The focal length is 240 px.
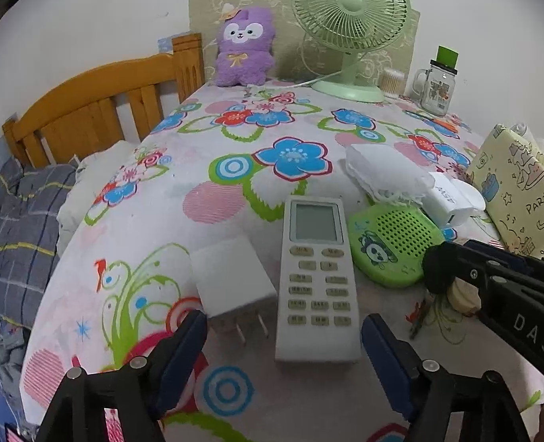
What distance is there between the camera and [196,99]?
1.426ft

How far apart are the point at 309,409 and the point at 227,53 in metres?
0.603

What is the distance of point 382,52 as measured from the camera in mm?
495

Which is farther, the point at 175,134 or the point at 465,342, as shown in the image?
the point at 175,134

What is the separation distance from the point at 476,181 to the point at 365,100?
302 mm

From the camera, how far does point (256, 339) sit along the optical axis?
12.5cm

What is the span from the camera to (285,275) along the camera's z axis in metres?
0.134

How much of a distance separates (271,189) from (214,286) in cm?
11.9

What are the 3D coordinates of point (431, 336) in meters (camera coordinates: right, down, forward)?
(0.103, 0.072, 0.119)

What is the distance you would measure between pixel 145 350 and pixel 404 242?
0.194 meters

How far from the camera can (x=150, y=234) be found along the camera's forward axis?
0.180 m

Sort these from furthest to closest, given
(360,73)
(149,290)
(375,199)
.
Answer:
(360,73), (375,199), (149,290)

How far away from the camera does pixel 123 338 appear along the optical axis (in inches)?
4.72

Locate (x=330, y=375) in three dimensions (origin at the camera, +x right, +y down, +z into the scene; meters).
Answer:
(0.031, 0.082, 0.109)

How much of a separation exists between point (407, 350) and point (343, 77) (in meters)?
0.554

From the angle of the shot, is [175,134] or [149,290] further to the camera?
[175,134]

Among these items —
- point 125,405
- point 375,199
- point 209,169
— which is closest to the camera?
point 125,405

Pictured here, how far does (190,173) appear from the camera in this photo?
0.784 feet

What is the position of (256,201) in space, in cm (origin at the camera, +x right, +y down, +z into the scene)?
(-1.3, -1.6, 20.6)

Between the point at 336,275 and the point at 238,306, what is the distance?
58 mm

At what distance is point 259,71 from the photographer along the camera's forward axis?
0.476 m

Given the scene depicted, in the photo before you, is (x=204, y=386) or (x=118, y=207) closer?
(x=204, y=386)

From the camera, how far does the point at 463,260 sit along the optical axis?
11.3 centimetres
